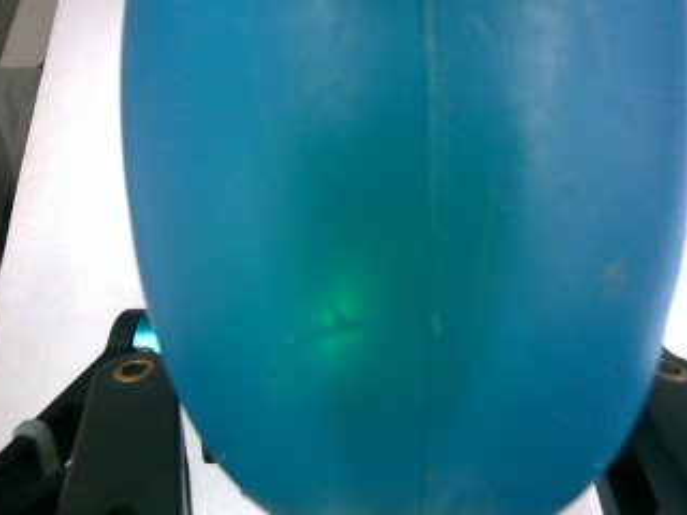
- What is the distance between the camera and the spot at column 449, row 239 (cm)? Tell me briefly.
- Close to 5.0 centimetres.
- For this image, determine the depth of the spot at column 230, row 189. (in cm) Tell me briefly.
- The depth is 5.2 centimetres.
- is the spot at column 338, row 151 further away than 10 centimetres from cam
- No.
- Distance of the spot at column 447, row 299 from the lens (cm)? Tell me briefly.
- The depth is 5.2 centimetres.
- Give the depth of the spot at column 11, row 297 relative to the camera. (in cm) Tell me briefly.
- Looks like 20.3 centimetres.
